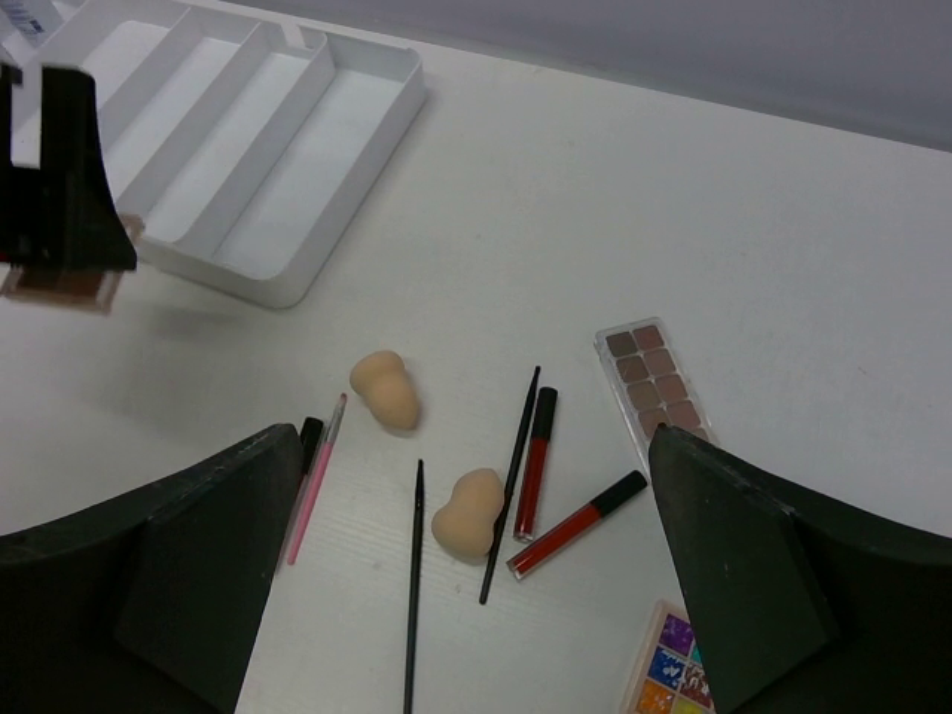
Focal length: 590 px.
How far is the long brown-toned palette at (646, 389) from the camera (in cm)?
42.5
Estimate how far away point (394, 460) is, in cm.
39.4
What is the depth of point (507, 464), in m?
0.389
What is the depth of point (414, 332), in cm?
43.7
